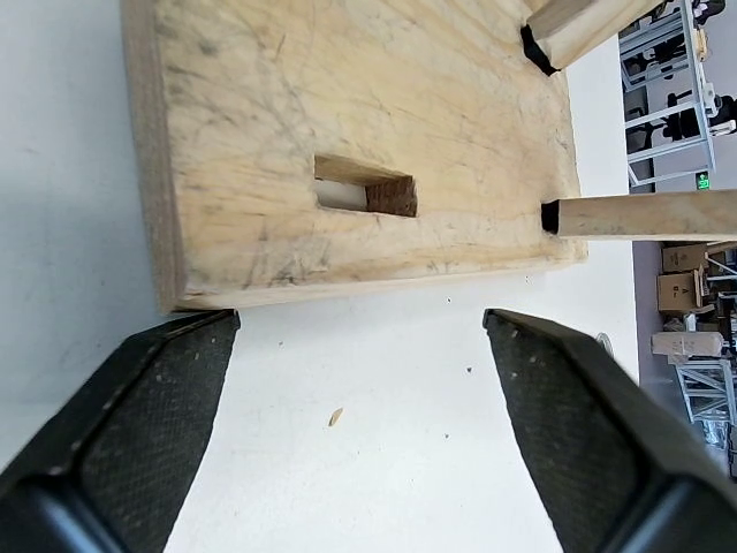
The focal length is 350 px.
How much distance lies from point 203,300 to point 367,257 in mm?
41

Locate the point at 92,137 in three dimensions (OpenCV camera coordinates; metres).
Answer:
(-0.061, -0.036, 0.078)

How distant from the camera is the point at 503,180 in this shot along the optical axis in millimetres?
145

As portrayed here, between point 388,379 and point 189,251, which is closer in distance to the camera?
point 189,251

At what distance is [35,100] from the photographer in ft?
0.237

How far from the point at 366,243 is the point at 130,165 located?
58 mm

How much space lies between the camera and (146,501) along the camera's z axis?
61 mm

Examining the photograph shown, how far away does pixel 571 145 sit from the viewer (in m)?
0.213

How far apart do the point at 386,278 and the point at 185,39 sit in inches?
2.66

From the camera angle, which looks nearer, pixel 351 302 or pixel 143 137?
pixel 143 137

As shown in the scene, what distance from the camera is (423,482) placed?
14.1 cm

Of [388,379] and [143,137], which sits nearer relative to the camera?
[143,137]

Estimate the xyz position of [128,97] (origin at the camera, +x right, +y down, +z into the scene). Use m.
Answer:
(-0.056, -0.047, 0.082)

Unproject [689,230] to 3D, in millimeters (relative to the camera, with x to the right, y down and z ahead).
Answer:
(130, -27, 140)

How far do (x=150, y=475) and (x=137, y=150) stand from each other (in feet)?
0.229

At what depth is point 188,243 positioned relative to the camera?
2.65 inches

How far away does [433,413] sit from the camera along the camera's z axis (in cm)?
14.7

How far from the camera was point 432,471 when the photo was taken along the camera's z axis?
145 mm

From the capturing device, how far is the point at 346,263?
0.286 feet

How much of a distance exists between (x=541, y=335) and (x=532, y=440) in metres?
0.023

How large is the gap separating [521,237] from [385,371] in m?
0.084
